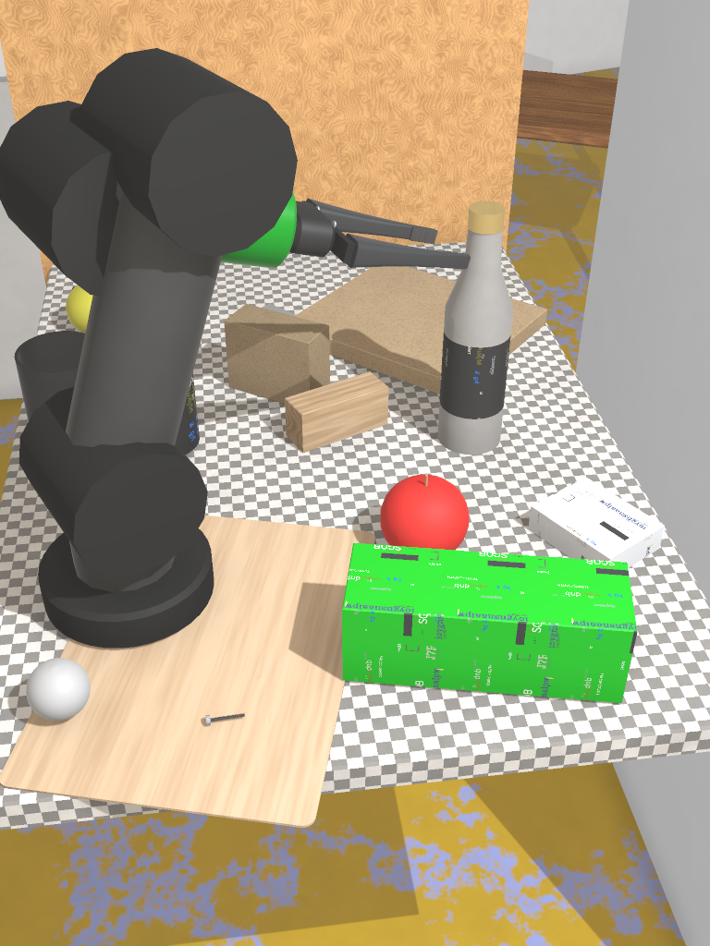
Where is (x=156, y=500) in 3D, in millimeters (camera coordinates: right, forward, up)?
(-138, 747, -19)

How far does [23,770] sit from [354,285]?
0.71m

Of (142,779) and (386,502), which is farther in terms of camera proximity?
(386,502)

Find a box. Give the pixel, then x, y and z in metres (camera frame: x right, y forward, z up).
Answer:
[275, 353], at (-0.077, 1.044, 0.116)

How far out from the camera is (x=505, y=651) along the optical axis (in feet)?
2.43

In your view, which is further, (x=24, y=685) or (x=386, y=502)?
(x=386, y=502)

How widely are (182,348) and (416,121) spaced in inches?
27.07

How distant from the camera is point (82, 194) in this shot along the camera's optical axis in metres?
0.66

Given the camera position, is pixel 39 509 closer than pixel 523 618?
No

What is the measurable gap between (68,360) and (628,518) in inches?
20.96

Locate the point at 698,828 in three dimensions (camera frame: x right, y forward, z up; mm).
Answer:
(398, 1242, -412)

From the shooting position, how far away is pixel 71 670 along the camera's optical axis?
2.394 feet

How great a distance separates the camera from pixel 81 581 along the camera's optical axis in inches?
31.82

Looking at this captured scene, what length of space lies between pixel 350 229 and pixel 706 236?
0.45 meters

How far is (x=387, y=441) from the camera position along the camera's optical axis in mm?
1023

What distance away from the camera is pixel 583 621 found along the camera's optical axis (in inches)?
28.46

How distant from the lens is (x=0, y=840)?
1.43 m

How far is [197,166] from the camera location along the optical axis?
63.5 cm
